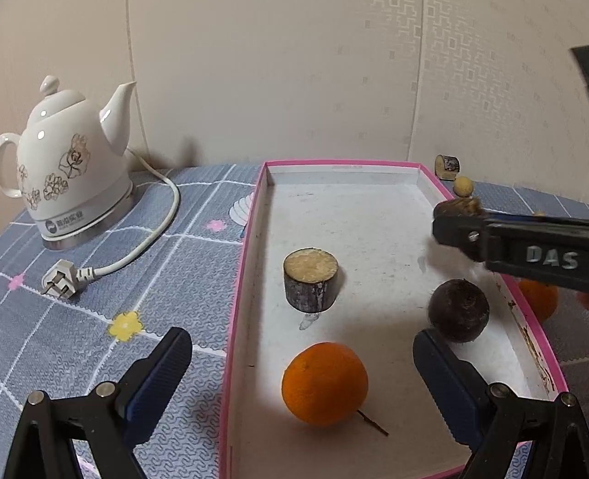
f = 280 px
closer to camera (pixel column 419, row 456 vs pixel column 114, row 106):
Pixel column 419, row 456.
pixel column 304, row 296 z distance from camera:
17.3 centimetres.
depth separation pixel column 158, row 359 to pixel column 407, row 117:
24.1 centimetres.
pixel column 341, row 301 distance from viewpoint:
18.9 centimetres.
